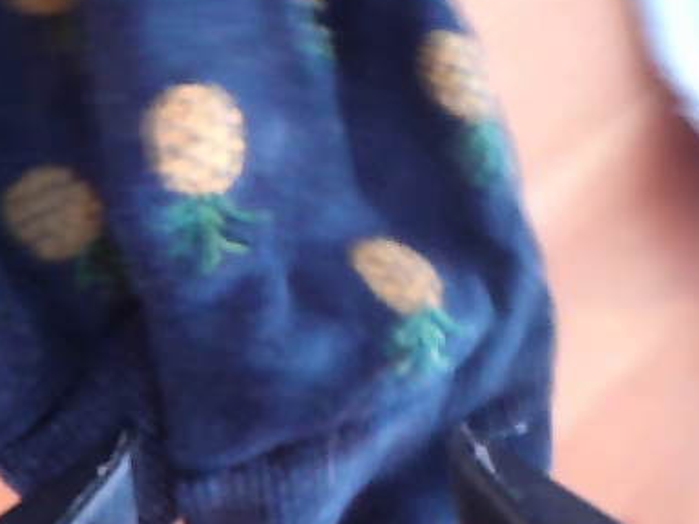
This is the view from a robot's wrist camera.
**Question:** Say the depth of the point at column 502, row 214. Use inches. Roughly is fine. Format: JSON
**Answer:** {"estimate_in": 5}

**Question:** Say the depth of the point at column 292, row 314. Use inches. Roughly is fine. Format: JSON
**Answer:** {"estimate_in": 5}

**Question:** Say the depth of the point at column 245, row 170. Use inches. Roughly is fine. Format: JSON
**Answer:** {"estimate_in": 5}

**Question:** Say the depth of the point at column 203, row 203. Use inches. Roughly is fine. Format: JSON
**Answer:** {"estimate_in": 4}

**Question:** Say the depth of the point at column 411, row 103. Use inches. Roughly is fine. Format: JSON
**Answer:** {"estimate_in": 5}

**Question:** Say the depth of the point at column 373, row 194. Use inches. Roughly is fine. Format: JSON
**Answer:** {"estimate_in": 5}

